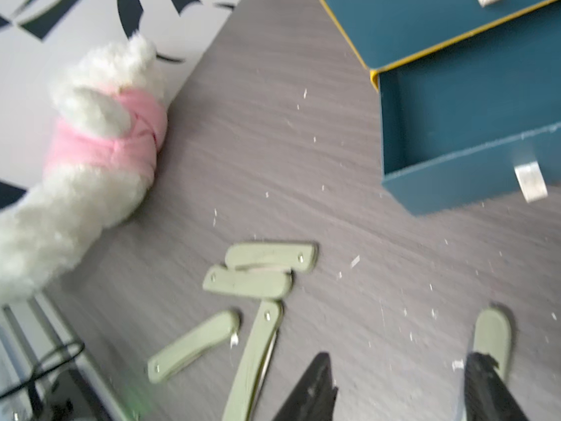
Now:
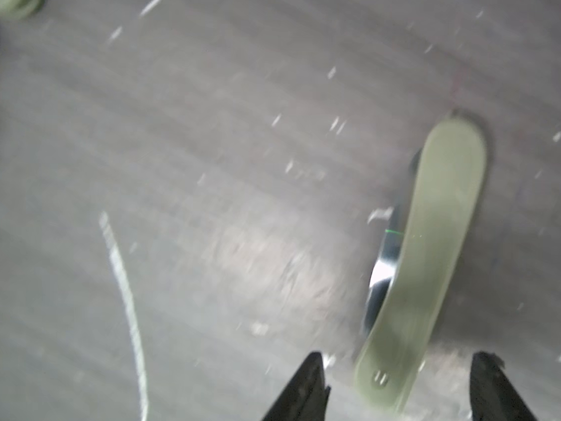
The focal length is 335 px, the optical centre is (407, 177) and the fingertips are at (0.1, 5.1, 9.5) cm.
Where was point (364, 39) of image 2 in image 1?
[445, 270]
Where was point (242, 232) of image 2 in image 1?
[388, 375]
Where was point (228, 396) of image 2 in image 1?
out of view
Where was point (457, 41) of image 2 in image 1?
[490, 267]
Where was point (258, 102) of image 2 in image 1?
[397, 303]
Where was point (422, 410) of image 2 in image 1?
out of view
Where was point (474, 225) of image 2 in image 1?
[510, 370]
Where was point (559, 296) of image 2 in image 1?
out of view
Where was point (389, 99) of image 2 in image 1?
[458, 298]
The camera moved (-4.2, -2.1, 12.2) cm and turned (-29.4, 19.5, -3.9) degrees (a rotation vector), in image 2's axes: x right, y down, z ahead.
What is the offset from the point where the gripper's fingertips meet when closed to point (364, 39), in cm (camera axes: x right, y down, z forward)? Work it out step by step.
Match in image 1: (445, 270)
Lens distortion: small, but non-square pixels can throw off triangulation
Depth by eye ≈ 11.8 cm
Right of the camera ≈ -1.5 cm
Down from the camera ≈ -4.5 cm
Offset = (right, down, depth) - fingertips = (-1.5, -4.5, 11.8) - (0.1, 5.1, 9.5) = (-1.6, -9.6, 2.3) cm
Between the fingers? no
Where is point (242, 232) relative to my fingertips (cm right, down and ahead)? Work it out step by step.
Match in image 1: (388, 375)
Lens distortion: small, but non-square pixels can throw off triangulation
Depth by eye ≈ 12.3 cm
Right of the camera = (x - centre x) * depth / focal length = (242 - 407) * 12.3 / 335 = -6.1 cm
Down from the camera = (y - centre y) * depth / focal length = (232 - 177) * 12.3 / 335 = 2.0 cm
Offset = (right, down, depth) - fingertips = (-6.1, 2.0, 12.3) - (0.1, 5.1, 9.5) = (-6.2, -3.1, 2.8) cm
Between the fingers? no
